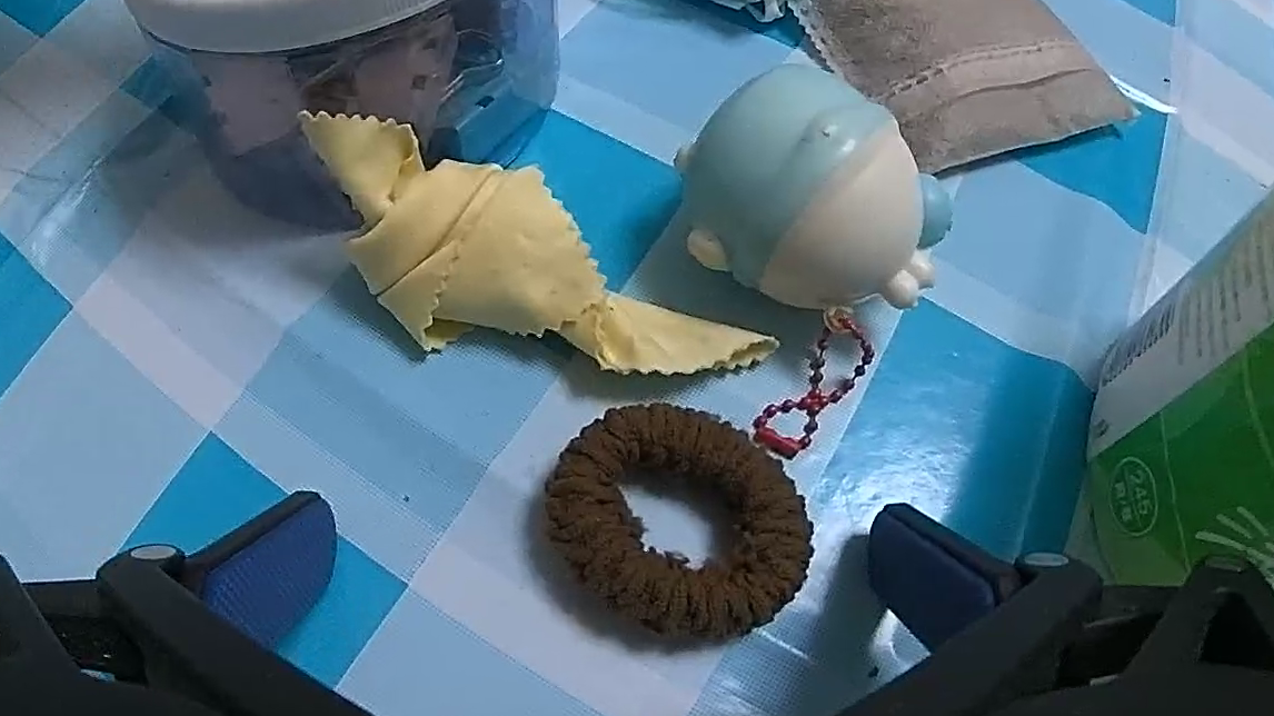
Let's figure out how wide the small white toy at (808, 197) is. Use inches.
about 2.0in
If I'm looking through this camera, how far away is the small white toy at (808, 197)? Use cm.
about 14.6cm
